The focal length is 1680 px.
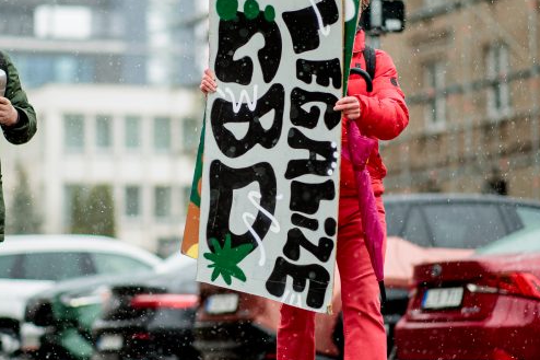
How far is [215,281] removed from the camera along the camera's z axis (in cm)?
715

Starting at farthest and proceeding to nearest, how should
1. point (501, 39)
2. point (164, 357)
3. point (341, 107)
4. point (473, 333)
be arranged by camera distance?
point (501, 39) > point (164, 357) > point (473, 333) > point (341, 107)

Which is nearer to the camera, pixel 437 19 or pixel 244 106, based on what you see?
pixel 244 106

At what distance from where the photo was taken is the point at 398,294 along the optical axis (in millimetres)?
12671

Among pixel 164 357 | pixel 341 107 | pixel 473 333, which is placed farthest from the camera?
pixel 164 357

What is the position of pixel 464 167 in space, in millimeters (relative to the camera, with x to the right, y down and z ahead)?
(3727, -232, 32441)

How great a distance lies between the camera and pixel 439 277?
36.4 feet

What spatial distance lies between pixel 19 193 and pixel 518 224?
6721cm

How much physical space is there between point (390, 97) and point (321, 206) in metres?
0.55

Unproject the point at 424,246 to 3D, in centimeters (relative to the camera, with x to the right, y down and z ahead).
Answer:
(120, 52, 1312)

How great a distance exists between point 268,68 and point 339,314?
17.6 ft

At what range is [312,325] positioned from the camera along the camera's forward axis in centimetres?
717

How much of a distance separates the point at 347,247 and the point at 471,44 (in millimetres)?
26557

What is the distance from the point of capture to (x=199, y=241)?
7.18 metres

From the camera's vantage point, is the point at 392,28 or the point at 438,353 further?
the point at 392,28

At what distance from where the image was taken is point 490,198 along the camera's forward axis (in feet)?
44.2

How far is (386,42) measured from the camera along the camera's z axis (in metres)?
39.0

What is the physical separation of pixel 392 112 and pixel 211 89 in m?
0.78

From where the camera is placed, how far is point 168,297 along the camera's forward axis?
14527mm

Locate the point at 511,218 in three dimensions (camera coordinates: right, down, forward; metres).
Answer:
(1.93, 0.31, 13.55)

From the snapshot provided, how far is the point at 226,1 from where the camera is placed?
7272 mm

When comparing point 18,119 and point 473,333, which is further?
point 473,333

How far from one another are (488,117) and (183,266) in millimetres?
17470
